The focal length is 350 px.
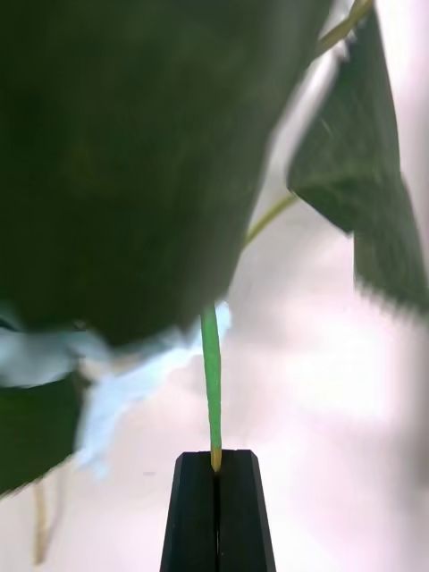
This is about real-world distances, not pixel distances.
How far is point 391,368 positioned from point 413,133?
12.3cm

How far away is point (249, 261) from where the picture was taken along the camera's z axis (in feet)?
0.627

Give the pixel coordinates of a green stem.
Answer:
(210, 384)

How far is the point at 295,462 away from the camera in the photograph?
216mm

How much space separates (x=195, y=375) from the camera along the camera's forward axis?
212 mm

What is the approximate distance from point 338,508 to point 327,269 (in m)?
0.153

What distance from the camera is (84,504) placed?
9.79 inches

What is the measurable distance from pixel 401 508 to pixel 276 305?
14.9 centimetres

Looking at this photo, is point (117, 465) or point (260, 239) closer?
point (260, 239)

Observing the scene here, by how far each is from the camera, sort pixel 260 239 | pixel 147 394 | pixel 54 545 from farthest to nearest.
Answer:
pixel 54 545 > pixel 147 394 > pixel 260 239

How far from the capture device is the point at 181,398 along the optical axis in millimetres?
218

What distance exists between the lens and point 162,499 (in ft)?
0.778

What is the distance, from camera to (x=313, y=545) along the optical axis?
0.227 meters

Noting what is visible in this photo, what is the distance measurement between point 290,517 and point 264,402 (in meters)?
0.084

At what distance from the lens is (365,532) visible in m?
0.219

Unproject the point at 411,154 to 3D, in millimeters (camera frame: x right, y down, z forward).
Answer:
(98, -65, 170)

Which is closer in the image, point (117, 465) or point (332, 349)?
point (332, 349)

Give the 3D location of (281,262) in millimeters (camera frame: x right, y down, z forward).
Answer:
(39, -14, 191)
